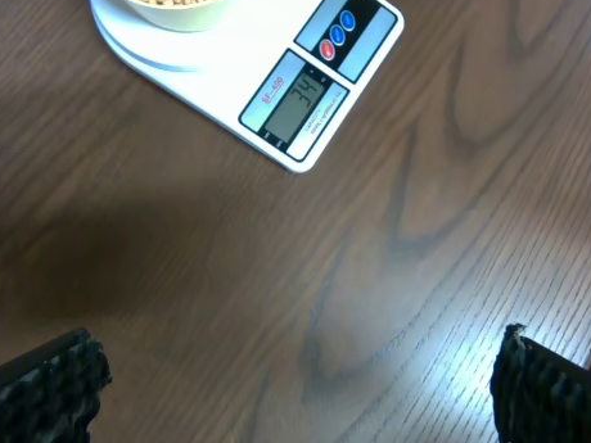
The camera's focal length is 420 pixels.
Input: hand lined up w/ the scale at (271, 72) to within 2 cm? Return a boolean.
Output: False
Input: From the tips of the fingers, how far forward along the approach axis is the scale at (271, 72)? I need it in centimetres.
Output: About 24.4 cm.
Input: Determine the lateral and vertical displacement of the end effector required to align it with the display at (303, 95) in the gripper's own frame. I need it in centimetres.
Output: 0.1 cm right, 1.5 cm up.
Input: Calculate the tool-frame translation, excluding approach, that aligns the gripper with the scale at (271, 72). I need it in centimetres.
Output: 2.2 cm left, 3.1 cm up.
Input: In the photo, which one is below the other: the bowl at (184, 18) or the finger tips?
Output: The finger tips.
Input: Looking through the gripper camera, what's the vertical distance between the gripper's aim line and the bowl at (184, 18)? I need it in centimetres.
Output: 6.7 cm up.
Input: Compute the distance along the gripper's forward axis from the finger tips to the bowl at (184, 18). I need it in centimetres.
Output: About 20.7 cm.
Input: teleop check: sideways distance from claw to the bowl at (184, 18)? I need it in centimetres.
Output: 7.1 cm left.
